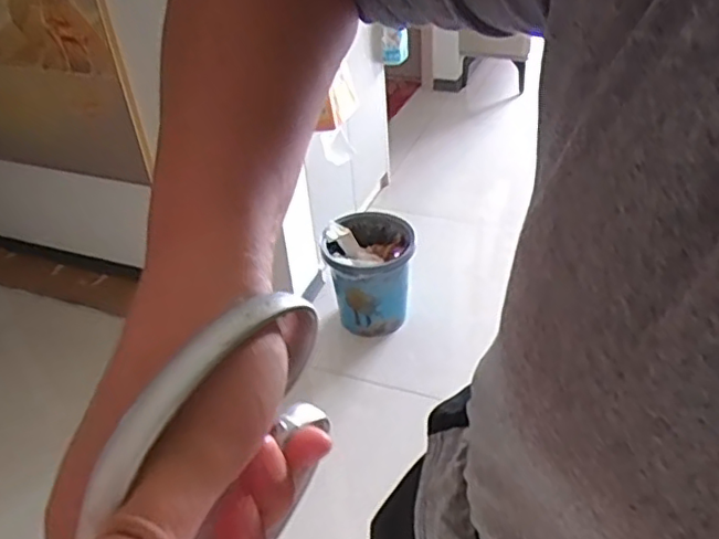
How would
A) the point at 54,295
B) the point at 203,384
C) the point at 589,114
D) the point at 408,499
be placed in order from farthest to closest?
the point at 54,295
the point at 408,499
the point at 589,114
the point at 203,384

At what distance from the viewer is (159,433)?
170 millimetres

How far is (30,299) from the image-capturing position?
219.6 centimetres

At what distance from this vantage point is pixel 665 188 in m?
0.19

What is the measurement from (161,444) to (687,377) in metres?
0.14

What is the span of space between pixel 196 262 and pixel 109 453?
6.3cm

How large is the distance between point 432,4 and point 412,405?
164.7 cm

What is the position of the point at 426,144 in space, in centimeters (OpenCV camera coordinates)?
(27.8, -51.7, 278.3)

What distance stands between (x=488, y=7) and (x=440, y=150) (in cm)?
257.6

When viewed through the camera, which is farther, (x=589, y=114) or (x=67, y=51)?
(x=67, y=51)

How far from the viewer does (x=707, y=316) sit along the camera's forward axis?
0.18m

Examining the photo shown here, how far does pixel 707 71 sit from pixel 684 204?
0.04 meters

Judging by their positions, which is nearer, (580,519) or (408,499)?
(580,519)

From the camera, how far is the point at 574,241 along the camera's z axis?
0.22 meters

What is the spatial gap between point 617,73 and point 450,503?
12.00 inches

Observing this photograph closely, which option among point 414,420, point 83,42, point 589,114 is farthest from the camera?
point 414,420

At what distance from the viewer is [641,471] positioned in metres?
0.20

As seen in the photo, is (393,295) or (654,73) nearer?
(654,73)

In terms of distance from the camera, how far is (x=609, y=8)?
0.21 m

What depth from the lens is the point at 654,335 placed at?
7.48 inches

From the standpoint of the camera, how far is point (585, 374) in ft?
0.69

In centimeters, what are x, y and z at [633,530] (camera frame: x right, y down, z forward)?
(8.3, 7.9, 20.2)

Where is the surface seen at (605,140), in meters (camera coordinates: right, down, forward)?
(0.079, -0.041, 0.216)
